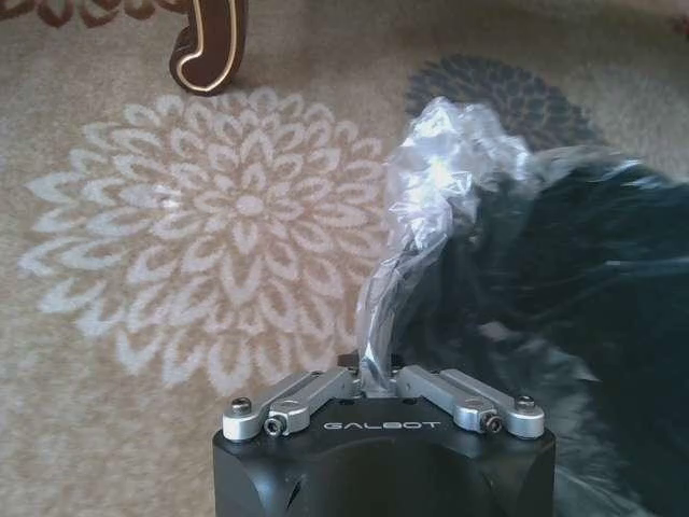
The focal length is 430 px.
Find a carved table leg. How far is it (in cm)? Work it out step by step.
Pixel: (209, 47)
Edges: (180, 33), (242, 54)
Size in pixels = √((242 - 180)² + (54 - 33)²) = 65 px
Real size ≈ 8.7 cm
Distance from the camera = focal length × real size / size in pixels = 430 × 8.7 / 65 = 57.6 cm
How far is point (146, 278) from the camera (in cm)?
42.6
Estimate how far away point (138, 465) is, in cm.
33.9
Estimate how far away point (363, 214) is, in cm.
53.4
